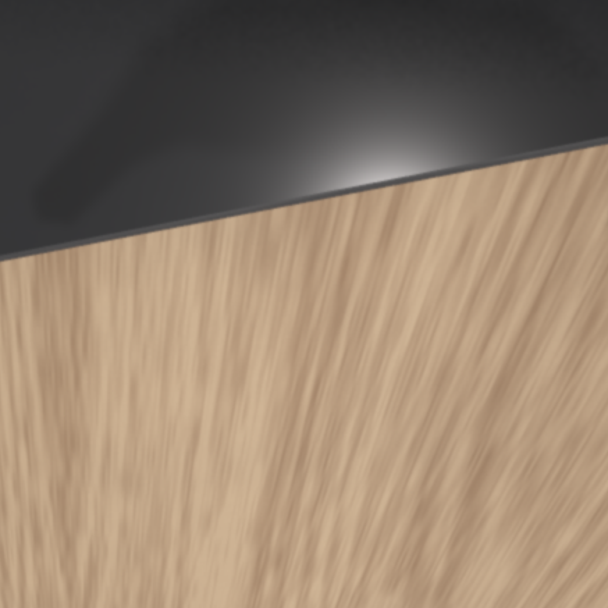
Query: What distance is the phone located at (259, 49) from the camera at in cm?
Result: 9.2
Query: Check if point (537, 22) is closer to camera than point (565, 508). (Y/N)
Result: Y
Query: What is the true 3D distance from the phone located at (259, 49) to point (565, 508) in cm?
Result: 11.9
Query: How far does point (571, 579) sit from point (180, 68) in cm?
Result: 14.8
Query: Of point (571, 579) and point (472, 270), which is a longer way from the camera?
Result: point (571, 579)
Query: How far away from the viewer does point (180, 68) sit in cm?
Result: 9.4
